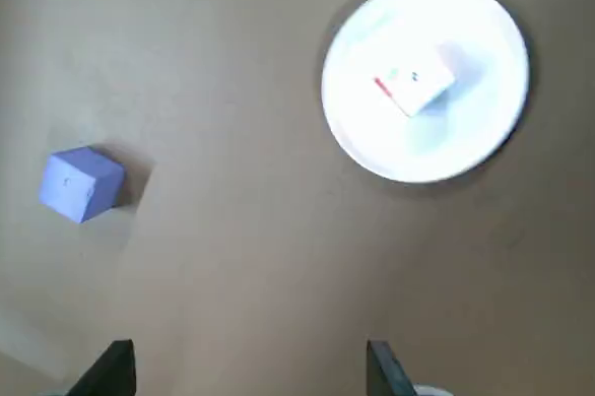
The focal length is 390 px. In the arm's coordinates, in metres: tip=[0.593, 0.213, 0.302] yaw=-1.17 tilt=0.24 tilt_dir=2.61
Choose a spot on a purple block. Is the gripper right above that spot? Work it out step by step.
Purple block: pixel (81, 183)
Spot straight below the gripper: (319, 187)
Error right in the picture ≈ -0.253 m
Error up in the picture ≈ 0.011 m
Picture right, in the arm's axes = (cos(yaw), sin(yaw)) = (cos(-1.17), sin(-1.17)) = (0.390, -0.921)
Picture up, in the arm's axes = (-sin(yaw), cos(yaw)) = (0.921, 0.390)
Move = error right × picture right + error up × picture up = -0.253 × (0.390, -0.921) + 0.011 × (0.921, 0.390) = (-0.089, 0.237) m
Target = tip + move = (0.593, 0.213) + (-0.089, 0.237) = (0.504, 0.450) m
Length of the move = √((-0.089)² + 0.237²) = 0.253 m
Lined up (within 0.02 m)? 0.253 ≥ 0.02, so no
